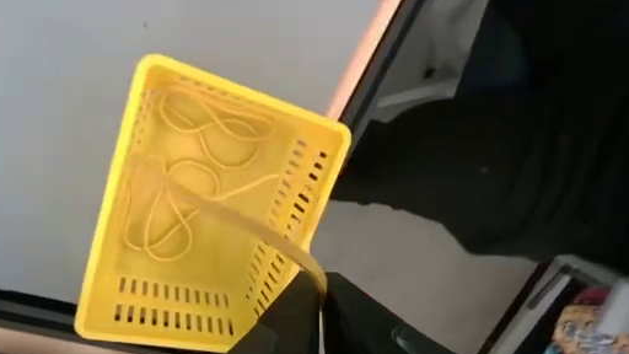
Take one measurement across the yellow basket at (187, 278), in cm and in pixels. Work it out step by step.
Physical size ≈ 14.9 cm
Edges: (170, 346), (247, 89)
Size in the image = √((247 - 170)² + (346 - 89)²) = 268 px
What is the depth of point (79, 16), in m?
0.21
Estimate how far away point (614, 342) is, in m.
1.18
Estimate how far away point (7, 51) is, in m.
0.20
